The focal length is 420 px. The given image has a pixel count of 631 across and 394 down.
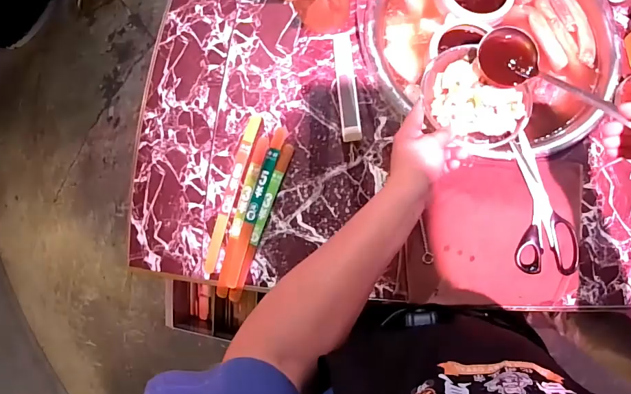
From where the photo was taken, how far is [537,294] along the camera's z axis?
56.6 cm

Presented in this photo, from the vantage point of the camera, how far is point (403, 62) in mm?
659

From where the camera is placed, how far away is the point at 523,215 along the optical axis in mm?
574

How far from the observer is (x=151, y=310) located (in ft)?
5.171

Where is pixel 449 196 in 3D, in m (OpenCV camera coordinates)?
(0.196, -0.001, 0.598)

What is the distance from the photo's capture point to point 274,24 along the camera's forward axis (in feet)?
2.188

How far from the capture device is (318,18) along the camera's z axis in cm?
59.5

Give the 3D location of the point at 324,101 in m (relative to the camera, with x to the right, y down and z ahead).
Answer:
(0.011, -0.148, 0.647)

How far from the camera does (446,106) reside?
0.537 m

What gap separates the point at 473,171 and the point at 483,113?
0.105 meters

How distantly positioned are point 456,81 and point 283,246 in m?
0.350

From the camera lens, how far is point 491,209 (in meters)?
0.586

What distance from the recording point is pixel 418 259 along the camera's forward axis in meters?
0.599

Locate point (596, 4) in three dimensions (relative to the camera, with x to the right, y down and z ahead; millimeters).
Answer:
(477, -357, 569)

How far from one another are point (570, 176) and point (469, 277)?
0.743 feet

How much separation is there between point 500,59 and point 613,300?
0.440 meters
